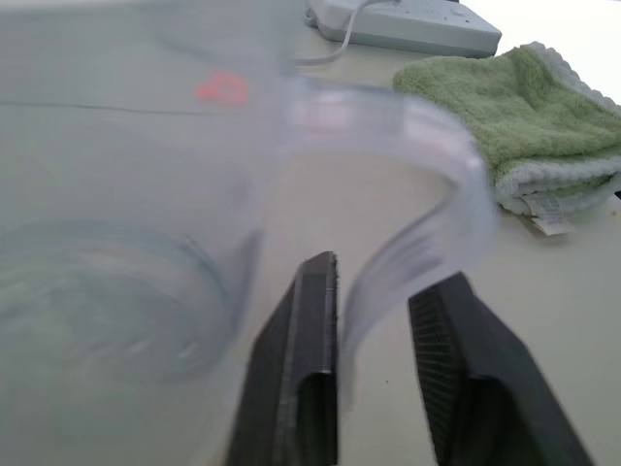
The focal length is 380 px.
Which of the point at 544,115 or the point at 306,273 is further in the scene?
the point at 544,115

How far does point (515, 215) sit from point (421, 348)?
16.2 cm

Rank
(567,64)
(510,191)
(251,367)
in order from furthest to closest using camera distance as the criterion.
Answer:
1. (567,64)
2. (510,191)
3. (251,367)

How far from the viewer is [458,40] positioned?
38.0 cm

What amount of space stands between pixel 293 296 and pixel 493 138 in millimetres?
184

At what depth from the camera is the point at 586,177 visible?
21.6 centimetres

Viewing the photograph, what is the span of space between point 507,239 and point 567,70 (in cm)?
16.9

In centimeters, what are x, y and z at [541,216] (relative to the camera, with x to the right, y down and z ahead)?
(12.8, -0.8, 20.8)

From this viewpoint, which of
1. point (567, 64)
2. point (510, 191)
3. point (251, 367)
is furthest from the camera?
point (567, 64)

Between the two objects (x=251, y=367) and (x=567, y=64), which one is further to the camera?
(x=567, y=64)

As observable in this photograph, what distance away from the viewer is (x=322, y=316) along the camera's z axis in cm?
6.7

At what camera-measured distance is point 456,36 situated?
37.6cm

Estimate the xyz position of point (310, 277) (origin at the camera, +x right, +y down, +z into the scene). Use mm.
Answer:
(1, 9, 77)

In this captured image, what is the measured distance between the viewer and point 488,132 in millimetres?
211

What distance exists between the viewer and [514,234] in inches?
7.61

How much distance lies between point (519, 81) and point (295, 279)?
0.254 m

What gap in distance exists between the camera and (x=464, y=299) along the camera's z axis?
0.228 ft

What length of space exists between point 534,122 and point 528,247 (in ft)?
0.280

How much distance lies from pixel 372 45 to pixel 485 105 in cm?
16.6

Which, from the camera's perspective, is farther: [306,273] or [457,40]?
[457,40]

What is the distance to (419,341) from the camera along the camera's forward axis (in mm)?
76

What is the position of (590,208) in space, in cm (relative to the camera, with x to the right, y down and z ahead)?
(17.2, -1.5, 23.1)

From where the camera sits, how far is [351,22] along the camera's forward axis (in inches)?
12.58
